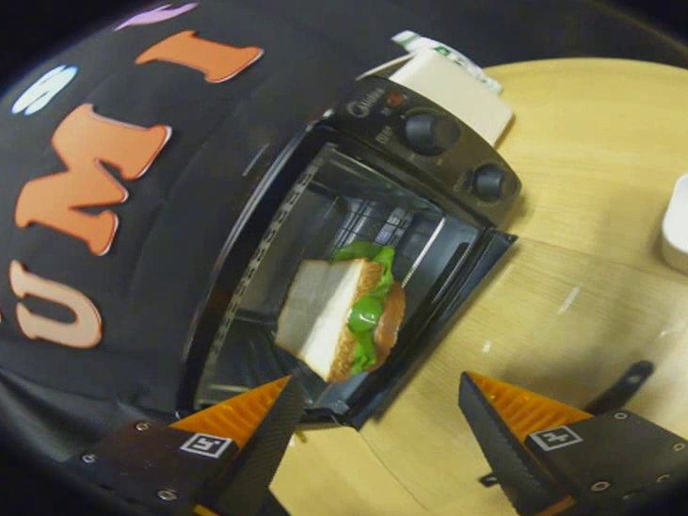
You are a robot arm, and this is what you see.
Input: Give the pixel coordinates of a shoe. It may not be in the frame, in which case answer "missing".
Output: missing
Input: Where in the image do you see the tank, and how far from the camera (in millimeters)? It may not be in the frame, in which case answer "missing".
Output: missing
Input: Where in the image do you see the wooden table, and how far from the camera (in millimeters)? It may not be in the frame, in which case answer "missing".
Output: (614, 321), 134 mm
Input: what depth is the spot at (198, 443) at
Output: It's 70 mm away.
